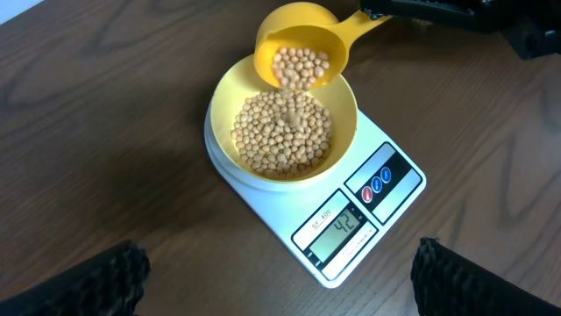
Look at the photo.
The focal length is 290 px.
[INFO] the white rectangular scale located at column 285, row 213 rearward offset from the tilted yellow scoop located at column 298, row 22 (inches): 3.1
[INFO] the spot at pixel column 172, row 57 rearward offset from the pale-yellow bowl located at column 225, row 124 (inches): 3.4
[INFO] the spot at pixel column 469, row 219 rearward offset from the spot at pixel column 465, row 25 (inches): 5.5
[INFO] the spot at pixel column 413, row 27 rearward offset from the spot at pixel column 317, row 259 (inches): 4.8
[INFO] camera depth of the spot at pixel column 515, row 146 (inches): 13.0
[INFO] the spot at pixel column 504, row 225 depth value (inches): 11.8
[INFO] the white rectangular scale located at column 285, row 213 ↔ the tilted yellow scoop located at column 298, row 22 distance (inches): 6.4
